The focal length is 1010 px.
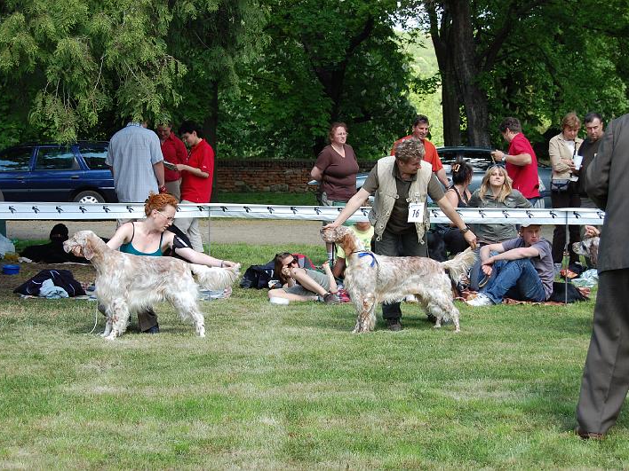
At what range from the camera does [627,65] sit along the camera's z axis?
30.8 metres

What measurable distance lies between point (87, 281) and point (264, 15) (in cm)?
480

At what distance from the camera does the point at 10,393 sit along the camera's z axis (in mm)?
6832

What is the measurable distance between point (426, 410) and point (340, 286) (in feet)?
19.2

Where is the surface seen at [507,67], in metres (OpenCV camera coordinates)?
(6.18, -5.37, 32.32)

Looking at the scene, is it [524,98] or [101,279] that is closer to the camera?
[101,279]

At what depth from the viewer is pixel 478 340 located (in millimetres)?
9010

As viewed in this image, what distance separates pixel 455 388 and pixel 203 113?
858 inches

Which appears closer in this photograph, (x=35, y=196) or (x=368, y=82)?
(x=35, y=196)

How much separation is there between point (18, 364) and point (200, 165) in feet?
19.0

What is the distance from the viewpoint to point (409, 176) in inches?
362

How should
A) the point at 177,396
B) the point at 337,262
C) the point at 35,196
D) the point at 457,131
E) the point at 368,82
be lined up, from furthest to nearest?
1. the point at 368,82
2. the point at 457,131
3. the point at 35,196
4. the point at 337,262
5. the point at 177,396

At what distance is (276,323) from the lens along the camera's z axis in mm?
10067

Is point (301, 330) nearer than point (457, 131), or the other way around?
point (301, 330)

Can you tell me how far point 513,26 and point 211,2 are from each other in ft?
55.2

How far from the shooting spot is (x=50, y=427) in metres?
5.92

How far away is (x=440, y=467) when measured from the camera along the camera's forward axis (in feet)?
17.0

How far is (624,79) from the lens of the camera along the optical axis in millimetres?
32115

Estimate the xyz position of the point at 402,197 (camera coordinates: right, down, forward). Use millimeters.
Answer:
(810, -350, 9244)

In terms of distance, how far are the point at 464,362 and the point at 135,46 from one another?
5.47m

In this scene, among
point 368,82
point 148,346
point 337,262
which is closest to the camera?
point 148,346

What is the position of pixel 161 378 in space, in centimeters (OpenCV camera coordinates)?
(-110, 103, 725)

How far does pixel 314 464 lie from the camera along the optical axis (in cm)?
527
